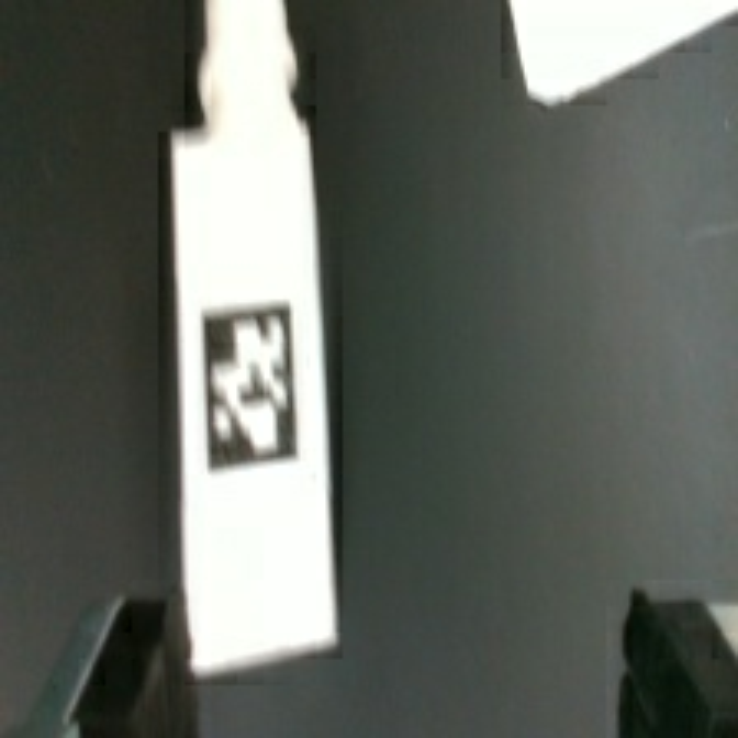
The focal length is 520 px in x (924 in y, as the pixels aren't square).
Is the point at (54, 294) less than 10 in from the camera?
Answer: Yes.
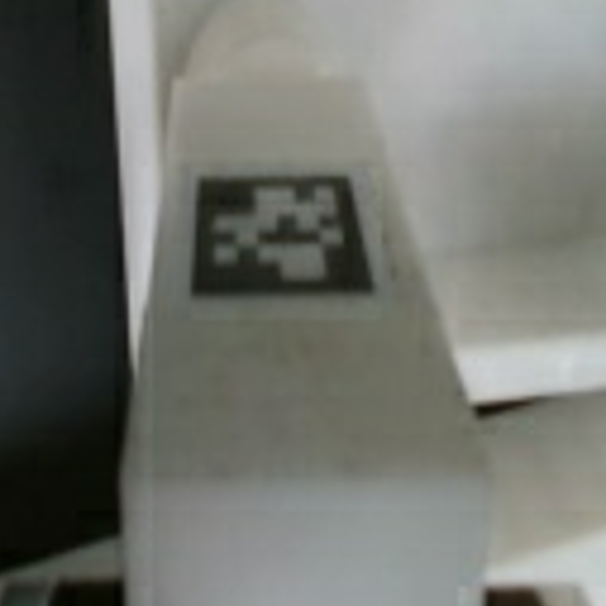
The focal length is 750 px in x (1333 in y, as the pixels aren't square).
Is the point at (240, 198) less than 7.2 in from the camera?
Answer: Yes.
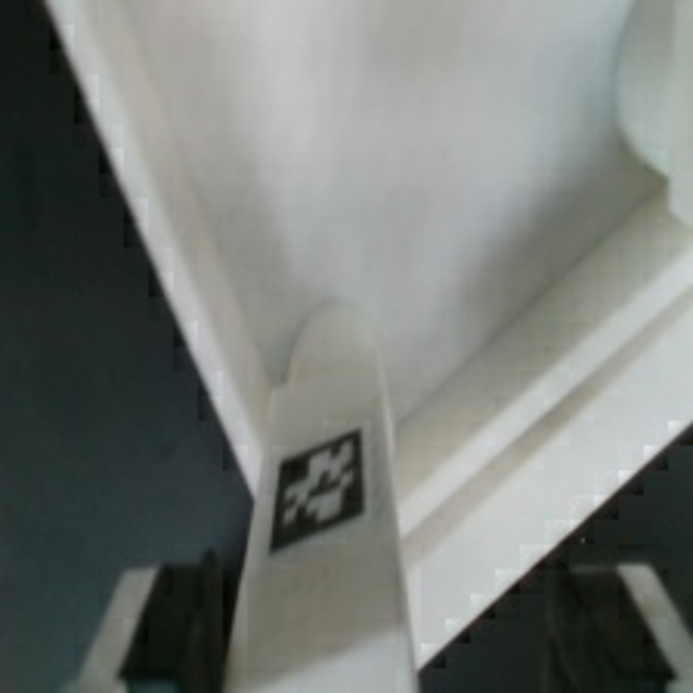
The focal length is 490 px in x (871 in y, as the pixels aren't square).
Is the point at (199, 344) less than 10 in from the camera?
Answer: Yes.
